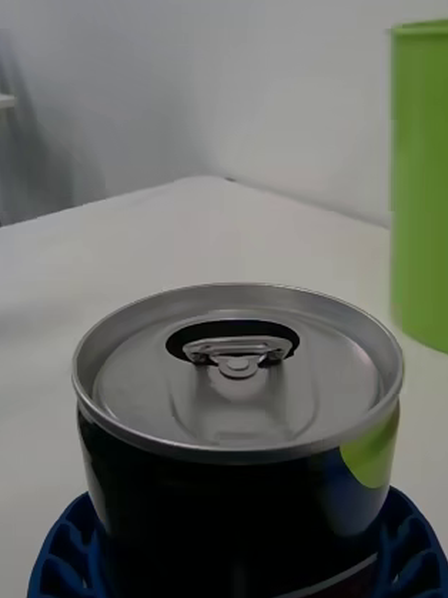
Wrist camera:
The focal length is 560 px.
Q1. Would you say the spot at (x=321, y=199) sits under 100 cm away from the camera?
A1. Yep

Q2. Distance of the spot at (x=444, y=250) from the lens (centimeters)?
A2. 38.1

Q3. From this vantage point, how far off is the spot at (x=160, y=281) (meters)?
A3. 0.584

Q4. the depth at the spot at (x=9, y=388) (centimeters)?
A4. 43.5

